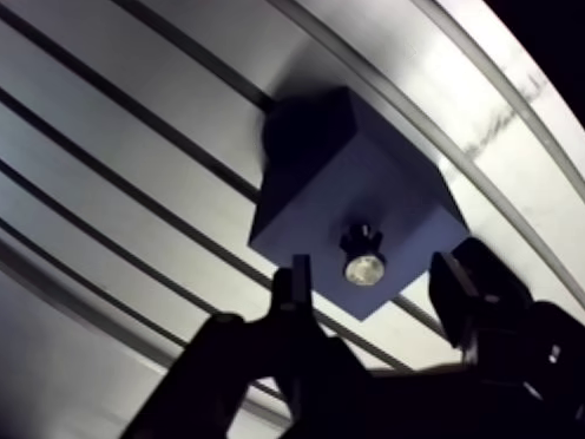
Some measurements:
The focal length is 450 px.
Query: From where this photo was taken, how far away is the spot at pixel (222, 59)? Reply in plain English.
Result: From where the picture was taken, the spot at pixel (222, 59) is about 23.0 cm away.
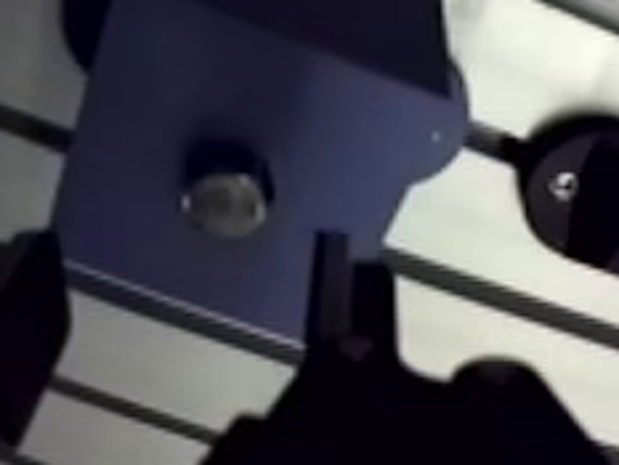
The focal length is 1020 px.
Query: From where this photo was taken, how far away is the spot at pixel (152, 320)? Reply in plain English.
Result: From where the picture was taken, the spot at pixel (152, 320) is about 34.1 cm away.
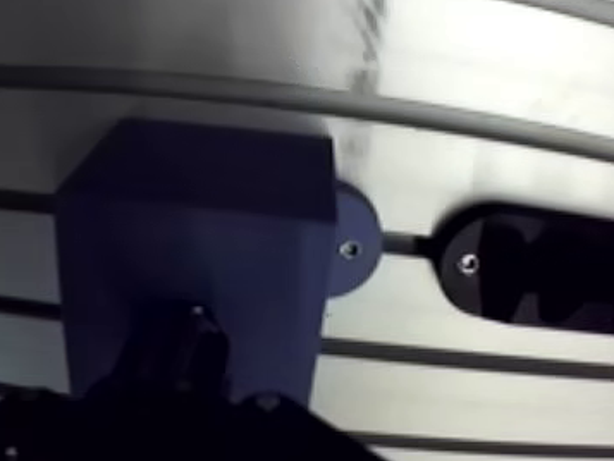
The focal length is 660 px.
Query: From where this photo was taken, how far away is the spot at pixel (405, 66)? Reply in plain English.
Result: From where the picture was taken, the spot at pixel (405, 66) is about 21.4 cm away.
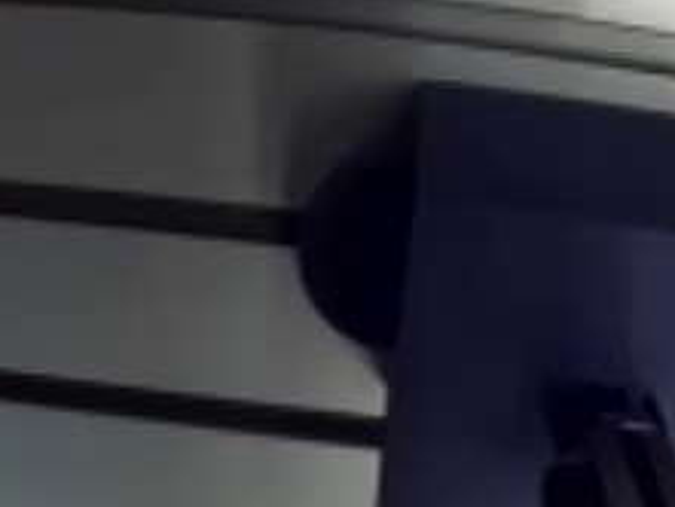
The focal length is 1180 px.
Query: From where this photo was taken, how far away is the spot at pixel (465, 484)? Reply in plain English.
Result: From where the picture was taken, the spot at pixel (465, 484) is about 19.8 cm away.
